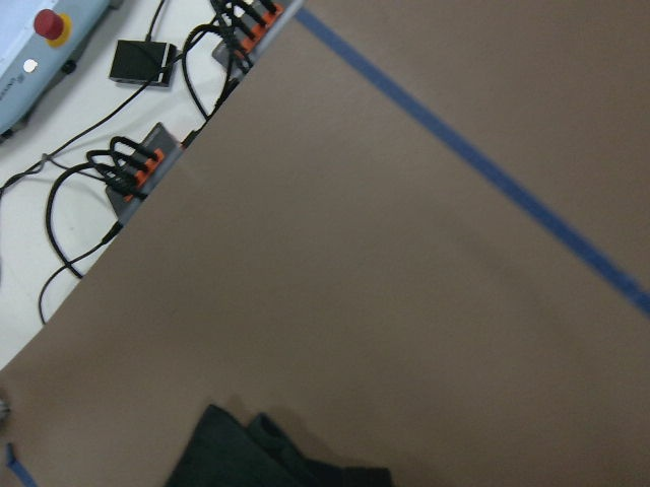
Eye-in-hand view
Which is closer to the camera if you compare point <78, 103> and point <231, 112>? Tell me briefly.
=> Point <231, 112> is nearer the lens.
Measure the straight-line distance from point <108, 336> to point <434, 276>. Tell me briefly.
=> About 246 mm.
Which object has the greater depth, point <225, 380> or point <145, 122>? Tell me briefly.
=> Point <145, 122> is the more distant one.
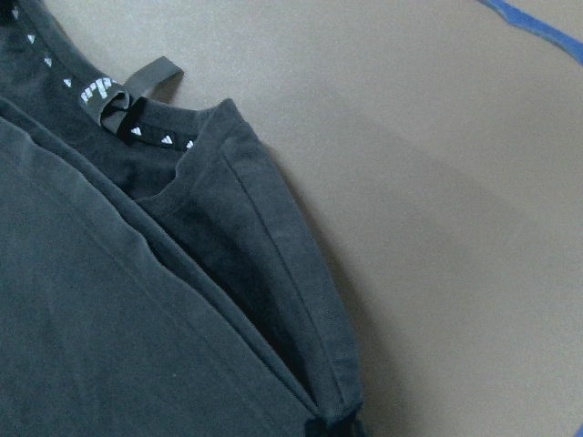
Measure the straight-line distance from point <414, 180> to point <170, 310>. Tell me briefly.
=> About 145 mm.
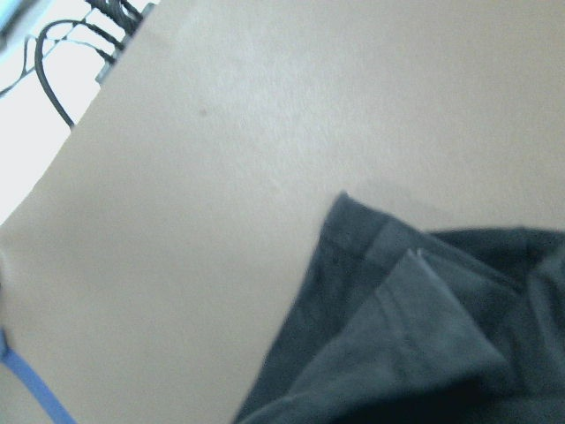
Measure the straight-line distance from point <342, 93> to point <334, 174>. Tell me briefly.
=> About 47 mm.
